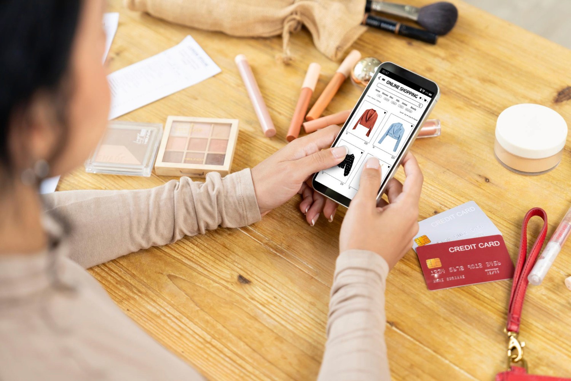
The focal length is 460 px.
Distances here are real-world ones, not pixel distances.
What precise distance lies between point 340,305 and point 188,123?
426mm

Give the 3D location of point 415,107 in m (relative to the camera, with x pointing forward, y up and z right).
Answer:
(0.66, 0.12, 0.19)

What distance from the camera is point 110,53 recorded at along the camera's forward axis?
3.04ft

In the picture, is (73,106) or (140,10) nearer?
(73,106)

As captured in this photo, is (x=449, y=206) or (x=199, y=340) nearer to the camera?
(x=199, y=340)

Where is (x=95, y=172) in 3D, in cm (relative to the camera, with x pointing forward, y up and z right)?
(74, 3, -31)

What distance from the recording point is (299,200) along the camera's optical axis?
0.70 metres

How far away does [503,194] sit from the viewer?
691 mm

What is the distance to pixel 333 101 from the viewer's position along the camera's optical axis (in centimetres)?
83

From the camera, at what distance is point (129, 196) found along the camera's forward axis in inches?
25.5

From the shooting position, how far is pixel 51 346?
0.36 meters

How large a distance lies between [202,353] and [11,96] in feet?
1.26

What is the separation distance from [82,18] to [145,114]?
1.68 feet

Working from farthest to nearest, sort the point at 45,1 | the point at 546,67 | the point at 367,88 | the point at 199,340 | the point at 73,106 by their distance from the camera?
the point at 546,67, the point at 367,88, the point at 199,340, the point at 73,106, the point at 45,1

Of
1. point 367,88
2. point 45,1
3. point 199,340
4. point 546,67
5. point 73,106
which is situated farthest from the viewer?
point 546,67

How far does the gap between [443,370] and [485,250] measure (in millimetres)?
181

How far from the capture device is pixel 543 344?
21.7 inches

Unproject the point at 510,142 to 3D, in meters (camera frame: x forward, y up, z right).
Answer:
(0.68, 0.07, 0.33)

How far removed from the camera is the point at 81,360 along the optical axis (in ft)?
1.20

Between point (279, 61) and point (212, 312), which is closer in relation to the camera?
point (212, 312)

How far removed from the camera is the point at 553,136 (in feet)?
2.21

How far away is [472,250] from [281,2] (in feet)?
1.96

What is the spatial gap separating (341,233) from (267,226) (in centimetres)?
14
